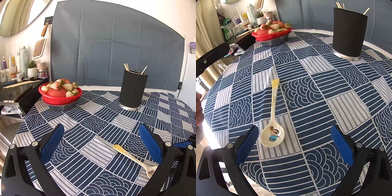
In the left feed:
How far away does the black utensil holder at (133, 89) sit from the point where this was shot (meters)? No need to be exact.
0.35 m.
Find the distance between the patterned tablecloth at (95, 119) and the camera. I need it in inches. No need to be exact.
I'd say 12 in.
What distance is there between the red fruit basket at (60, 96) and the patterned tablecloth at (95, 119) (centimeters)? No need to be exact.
Close to 14 cm.
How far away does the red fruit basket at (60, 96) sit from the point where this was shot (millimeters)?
The depth is 292 mm.
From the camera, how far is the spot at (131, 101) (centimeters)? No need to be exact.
It's about 37 cm away.
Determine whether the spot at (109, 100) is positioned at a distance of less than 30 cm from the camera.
no
